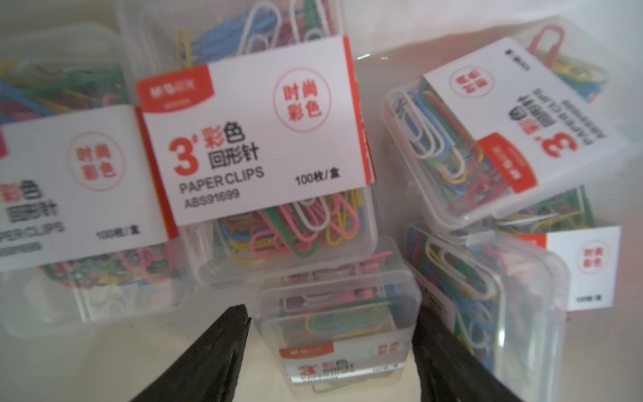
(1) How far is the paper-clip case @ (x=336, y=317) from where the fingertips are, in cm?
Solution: 2.9 cm from the fingertips.
